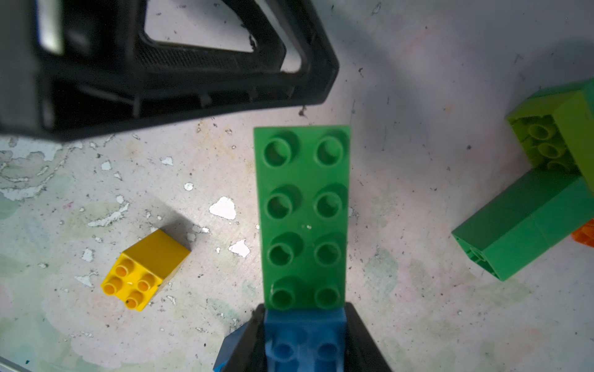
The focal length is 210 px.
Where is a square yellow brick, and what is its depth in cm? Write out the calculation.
Pixel: (145, 266)
Edge pixels: (122, 253), (161, 283)
Size in pixels = √((161 − 122)² + (283 − 253)²) = 49 px
Physical size ≈ 3.2 cm
Distance from the camera = focal length × physical size ÷ size in pixels = 210 × 3.2 ÷ 49 = 13.7 cm
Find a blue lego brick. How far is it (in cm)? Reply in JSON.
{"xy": [304, 335], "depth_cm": 7.7}
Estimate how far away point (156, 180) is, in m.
0.17
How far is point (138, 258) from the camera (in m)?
0.14
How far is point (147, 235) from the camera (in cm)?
17.8
